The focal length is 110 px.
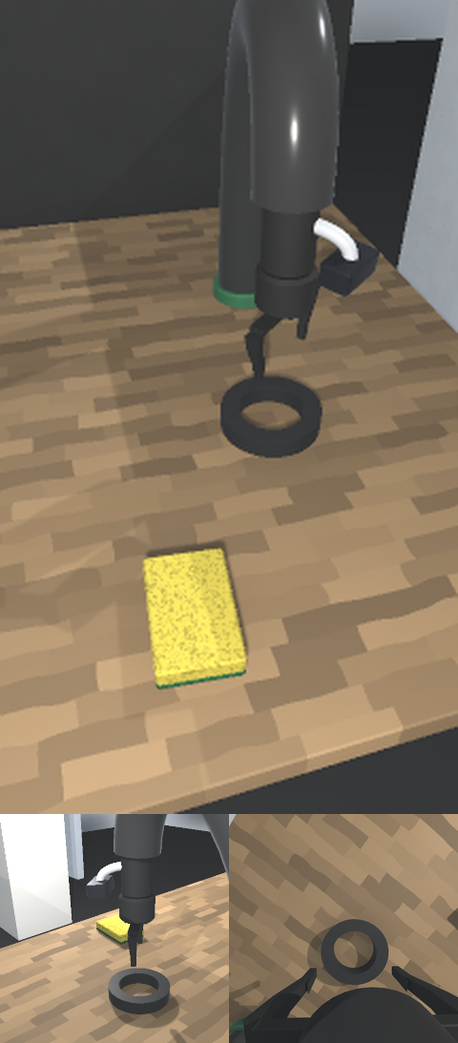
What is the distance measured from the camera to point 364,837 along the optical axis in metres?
0.186

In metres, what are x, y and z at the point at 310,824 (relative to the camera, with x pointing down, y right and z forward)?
(-0.181, -0.057, 0.186)

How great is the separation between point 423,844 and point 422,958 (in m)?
0.203

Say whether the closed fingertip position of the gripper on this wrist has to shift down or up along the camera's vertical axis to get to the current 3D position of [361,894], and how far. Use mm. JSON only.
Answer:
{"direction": "up", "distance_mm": 109}

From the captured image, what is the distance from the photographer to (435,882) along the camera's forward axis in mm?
191

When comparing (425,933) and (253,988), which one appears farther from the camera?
(253,988)

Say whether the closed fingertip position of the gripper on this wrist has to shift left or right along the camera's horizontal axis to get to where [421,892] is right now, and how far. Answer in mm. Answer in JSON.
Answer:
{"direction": "right", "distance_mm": 129}

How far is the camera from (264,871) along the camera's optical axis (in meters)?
0.196

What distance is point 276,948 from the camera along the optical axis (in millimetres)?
211

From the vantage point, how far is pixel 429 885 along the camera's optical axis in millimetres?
192

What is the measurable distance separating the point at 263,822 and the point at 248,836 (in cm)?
3.5

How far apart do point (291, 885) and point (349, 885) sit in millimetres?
105

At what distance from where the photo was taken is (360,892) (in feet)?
0.643

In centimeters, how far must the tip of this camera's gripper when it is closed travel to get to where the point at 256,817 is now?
29.8

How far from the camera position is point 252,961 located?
0.216 metres

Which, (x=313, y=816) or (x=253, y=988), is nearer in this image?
(x=313, y=816)

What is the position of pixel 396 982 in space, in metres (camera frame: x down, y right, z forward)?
(0.107, 0.106, 0.213)

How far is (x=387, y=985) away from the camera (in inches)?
8.42

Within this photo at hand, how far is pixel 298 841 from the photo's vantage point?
0.189 meters

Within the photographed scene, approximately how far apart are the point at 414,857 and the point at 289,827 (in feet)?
0.739

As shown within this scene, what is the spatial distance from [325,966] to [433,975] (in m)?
0.208

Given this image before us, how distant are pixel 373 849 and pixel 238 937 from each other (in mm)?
302

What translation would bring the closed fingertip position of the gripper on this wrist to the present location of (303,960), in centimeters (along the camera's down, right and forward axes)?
(1.7, -9.0, 9.7)

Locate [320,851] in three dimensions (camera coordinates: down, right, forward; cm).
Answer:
(-13.7, -4.1, 19.0)

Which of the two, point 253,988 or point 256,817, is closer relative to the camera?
point 256,817
